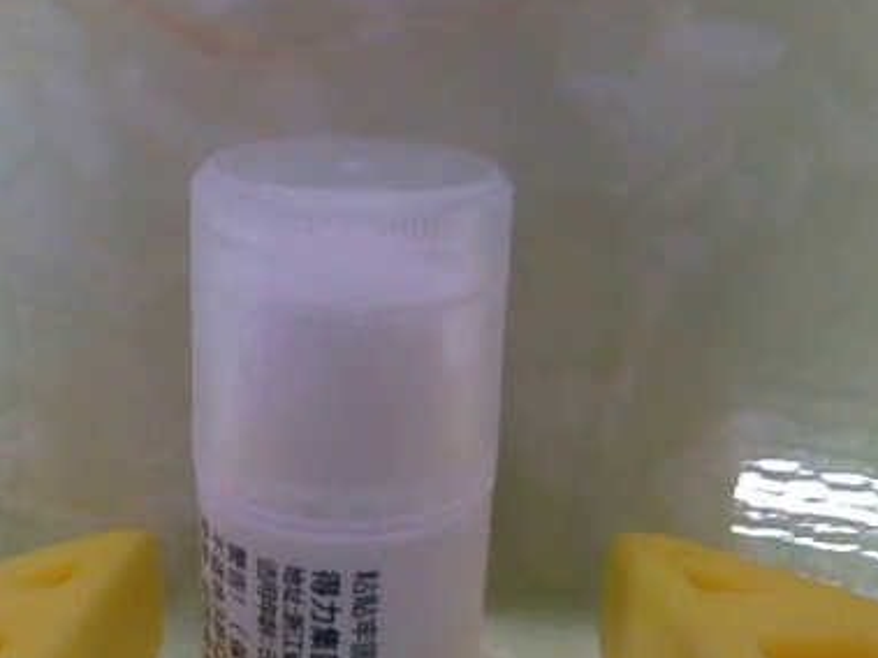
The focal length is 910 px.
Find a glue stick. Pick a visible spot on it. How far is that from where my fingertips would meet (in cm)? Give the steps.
Where the fingertips would meet: at (378, 520), depth: about 9.5 cm
Glue stick: at (350, 378), depth: about 6.4 cm
Ahead = object depth - fingertip depth = 6.4 - 9.5 = -3.1 cm
Right of the fingertips: about -0.2 cm
Down from the fingertips: about -2.0 cm
Straight-line distance = sqrt(ahead^2 + right^2 + down^2) = sqrt((-3.1)^2 + (-0.2)^2 + (-2.0)^2) = 3.7 cm
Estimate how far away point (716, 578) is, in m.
0.08
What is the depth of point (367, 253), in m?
0.06
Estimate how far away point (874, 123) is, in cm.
8.4
